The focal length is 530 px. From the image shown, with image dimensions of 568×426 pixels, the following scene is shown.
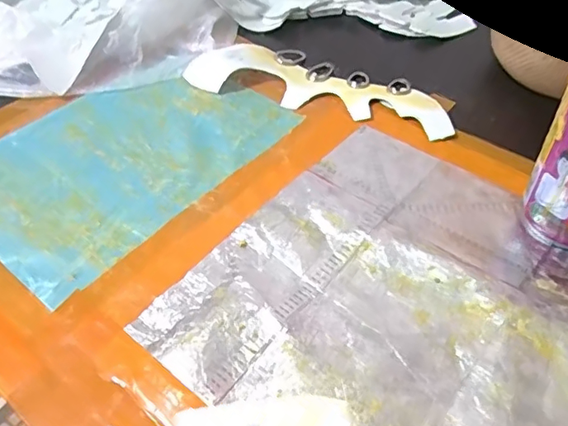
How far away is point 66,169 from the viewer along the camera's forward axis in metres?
0.398

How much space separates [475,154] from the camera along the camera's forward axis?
398 millimetres

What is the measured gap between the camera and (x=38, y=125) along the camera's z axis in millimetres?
436

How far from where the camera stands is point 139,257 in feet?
1.113

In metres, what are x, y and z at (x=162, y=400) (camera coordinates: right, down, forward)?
(-0.063, 0.097, 0.275)

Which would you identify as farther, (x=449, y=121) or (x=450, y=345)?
(x=449, y=121)

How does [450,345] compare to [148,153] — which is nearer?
[450,345]

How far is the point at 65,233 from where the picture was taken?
35.3 cm

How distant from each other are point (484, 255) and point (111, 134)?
0.289 meters

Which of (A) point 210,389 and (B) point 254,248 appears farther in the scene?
(B) point 254,248

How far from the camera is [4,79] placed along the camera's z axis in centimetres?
47.1

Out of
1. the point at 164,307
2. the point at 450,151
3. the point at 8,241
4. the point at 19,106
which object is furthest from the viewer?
the point at 19,106

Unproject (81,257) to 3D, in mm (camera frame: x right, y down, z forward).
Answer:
(-129, 29, 338)

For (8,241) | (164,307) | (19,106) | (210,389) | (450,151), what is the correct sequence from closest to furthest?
1. (210,389)
2. (164,307)
3. (8,241)
4. (450,151)
5. (19,106)

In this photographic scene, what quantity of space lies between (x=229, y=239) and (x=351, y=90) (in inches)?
7.45

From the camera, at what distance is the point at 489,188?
378mm

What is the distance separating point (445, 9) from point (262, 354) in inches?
16.52

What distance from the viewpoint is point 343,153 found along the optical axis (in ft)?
1.310

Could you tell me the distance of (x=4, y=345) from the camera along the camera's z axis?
0.983ft

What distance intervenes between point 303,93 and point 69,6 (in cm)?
26.5

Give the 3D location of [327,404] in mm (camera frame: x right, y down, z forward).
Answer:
(18, 80, 222)

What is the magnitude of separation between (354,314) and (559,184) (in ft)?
0.472

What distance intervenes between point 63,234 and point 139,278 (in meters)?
0.069
